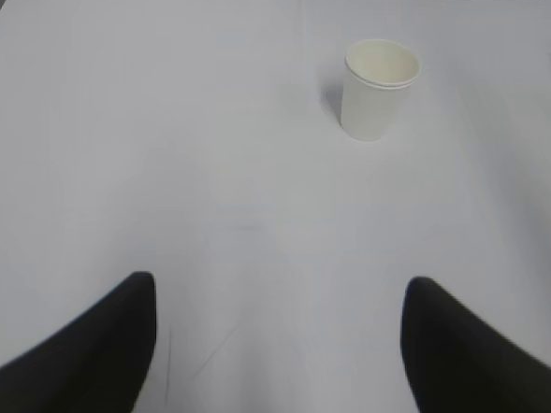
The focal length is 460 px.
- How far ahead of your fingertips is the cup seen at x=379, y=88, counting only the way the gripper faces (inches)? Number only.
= 12.7
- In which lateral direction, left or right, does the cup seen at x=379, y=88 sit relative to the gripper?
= right
